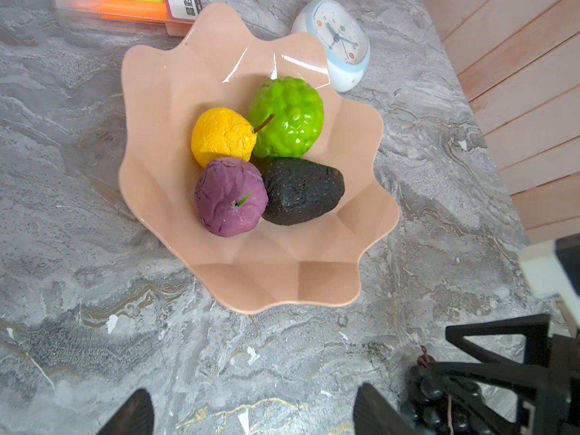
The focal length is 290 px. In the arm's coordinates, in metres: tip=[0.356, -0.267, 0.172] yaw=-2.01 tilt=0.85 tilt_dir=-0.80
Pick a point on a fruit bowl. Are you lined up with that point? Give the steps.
Fruit bowl: pixel (274, 265)
Going straight down, the gripper lands at: (174, 364)
Error right in the image ≈ 0.075 m
Error up in the image ≈ 0.074 m
Image right, in the arm's axes = (cos(yaw), sin(yaw)) = (cos(-2.01), sin(-2.01)) = (-0.425, -0.905)
Image up, in the arm's axes = (-sin(yaw), cos(yaw)) = (0.905, -0.425)
Move = error right · image right + error up · image up = 0.075 · (-0.425, -0.905) + 0.074 · (0.905, -0.425) = (0.035, -0.099) m
Target = tip + move = (0.356, -0.267) + (0.035, -0.099) = (0.391, -0.366) m
Distance to move = √(0.035² + (-0.099)²) = 0.105 m
Lined up (within 0.02 m)? 0.105 ≥ 0.02, so no
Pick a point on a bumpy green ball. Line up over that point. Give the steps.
Bumpy green ball: pixel (286, 98)
Going straight down, the gripper lands at: (174, 364)
Error right in the image ≈ 0.062 m
Error up in the image ≈ 0.193 m
Image right, in the arm's axes = (cos(yaw), sin(yaw)) = (cos(-2.01), sin(-2.01)) = (-0.425, -0.905)
Image up, in the arm's axes = (-sin(yaw), cos(yaw)) = (0.905, -0.425)
Move = error right · image right + error up · image up = 0.062 · (-0.425, -0.905) + 0.193 · (0.905, -0.425) = (0.148, -0.138) m
Target = tip + move = (0.356, -0.267) + (0.148, -0.138) = (0.504, -0.405) m
Distance to move = √(0.148² + (-0.138)²) = 0.202 m
Lined up before moving (within 0.02 m)? 0.202 ≥ 0.02, so no
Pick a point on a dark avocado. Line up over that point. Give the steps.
Dark avocado: pixel (303, 185)
Going straight down, the gripper lands at: (174, 364)
Error right in the image ≈ 0.087 m
Error up in the image ≈ 0.133 m
Image right, in the arm's axes = (cos(yaw), sin(yaw)) = (cos(-2.01), sin(-2.01)) = (-0.425, -0.905)
Image up, in the arm's axes = (-sin(yaw), cos(yaw)) = (0.905, -0.425)
Move = error right · image right + error up · image up = 0.087 · (-0.425, -0.905) + 0.133 · (0.905, -0.425) = (0.083, -0.135) m
Target = tip + move = (0.356, -0.267) + (0.083, -0.135) = (0.439, -0.402) m
Distance to move = √(0.083² + (-0.135)²) = 0.158 m
Lined up before moving (within 0.02 m)? 0.158 ≥ 0.02, so no
